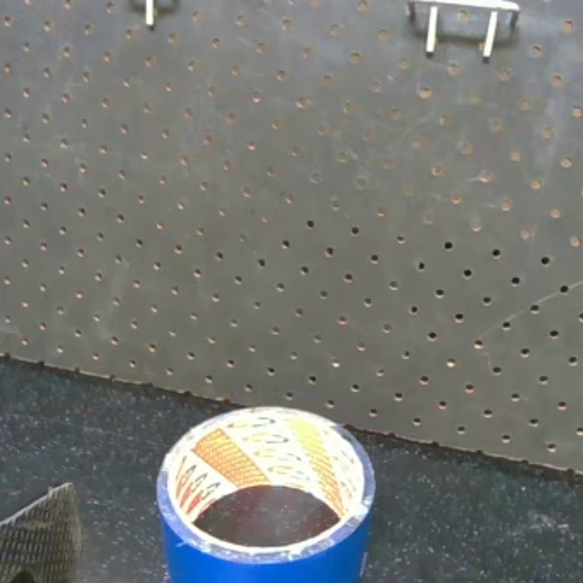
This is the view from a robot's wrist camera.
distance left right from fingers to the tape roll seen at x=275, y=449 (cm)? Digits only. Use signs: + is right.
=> -3.8
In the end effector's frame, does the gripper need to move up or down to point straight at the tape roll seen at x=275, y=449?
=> down
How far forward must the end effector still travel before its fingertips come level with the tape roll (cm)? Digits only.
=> 14.2
